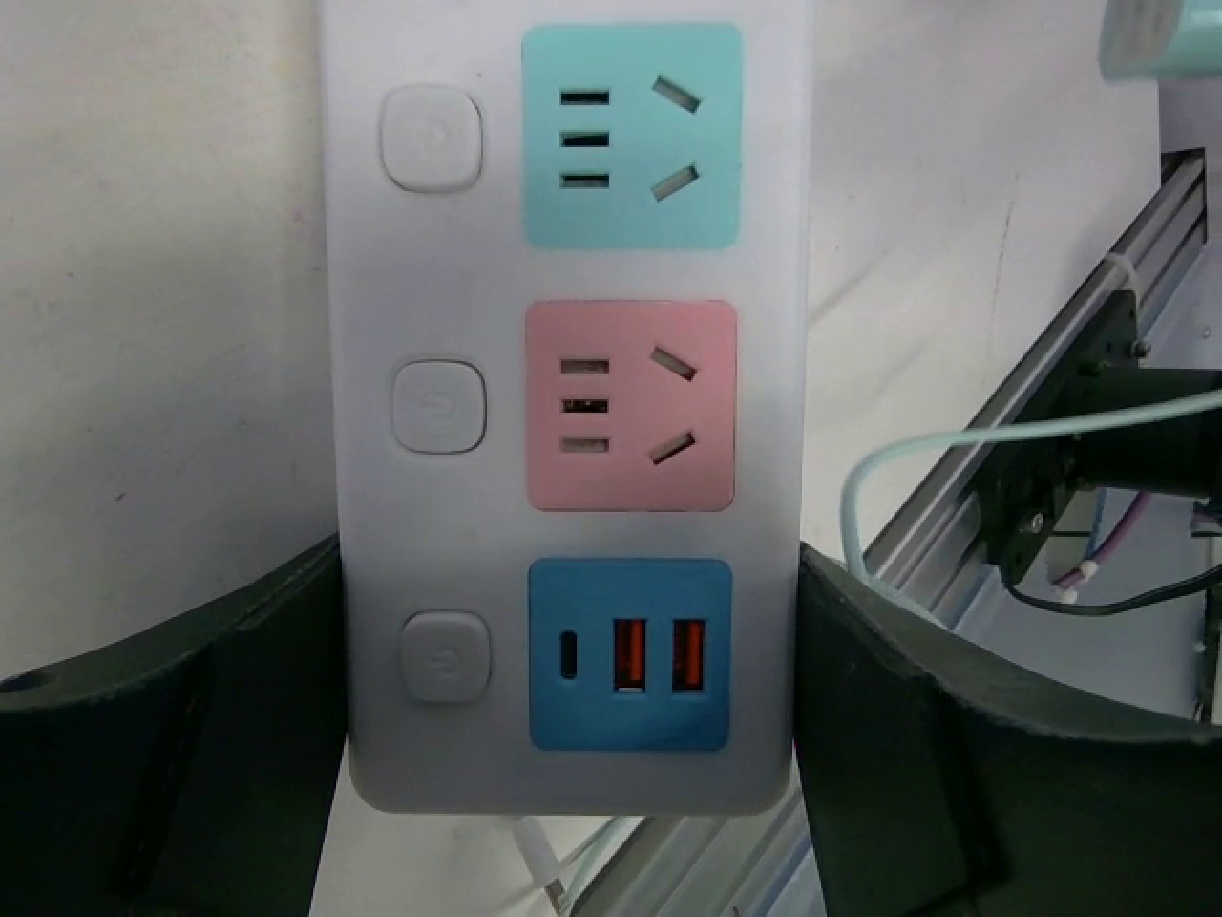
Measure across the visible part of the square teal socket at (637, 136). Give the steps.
True size ≈ 3.2 cm
Edges: (524, 136), (741, 136)
Size in pixels = 741 - 524 = 217 px
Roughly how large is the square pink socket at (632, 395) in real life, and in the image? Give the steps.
True size ≈ 3.2 cm
Edges: (632, 302), (632, 511)
Size in pixels = 511 - 302 = 209 px
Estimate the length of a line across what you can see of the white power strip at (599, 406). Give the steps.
True size ≈ 7.2 cm
Edges: (337, 406), (800, 406)
Size in pixels = 800 - 337 = 463 px
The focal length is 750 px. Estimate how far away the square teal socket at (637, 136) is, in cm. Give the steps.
Distance from the camera = focal length * true size / size in pixels = 750 * 3.2 / 217 = 11.1 cm
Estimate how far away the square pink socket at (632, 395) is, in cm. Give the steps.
Distance from the camera = focal length * true size / size in pixels = 750 * 3.2 / 209 = 11.5 cm
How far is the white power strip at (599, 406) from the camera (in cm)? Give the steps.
Distance from the camera = focal length * true size / size in pixels = 750 * 7.2 / 463 = 11.7 cm
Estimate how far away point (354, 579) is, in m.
0.12
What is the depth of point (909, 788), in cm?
8.4
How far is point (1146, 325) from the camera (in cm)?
48.6
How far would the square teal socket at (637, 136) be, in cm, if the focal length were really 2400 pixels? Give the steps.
Distance from the camera = focal length * true size / size in pixels = 2400 * 3.2 / 217 = 35.4 cm
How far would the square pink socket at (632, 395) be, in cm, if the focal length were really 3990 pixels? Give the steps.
Distance from the camera = focal length * true size / size in pixels = 3990 * 3.2 / 209 = 61.1 cm
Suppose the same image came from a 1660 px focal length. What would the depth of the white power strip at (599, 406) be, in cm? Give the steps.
Distance from the camera = focal length * true size / size in pixels = 1660 * 7.2 / 463 = 25.8 cm
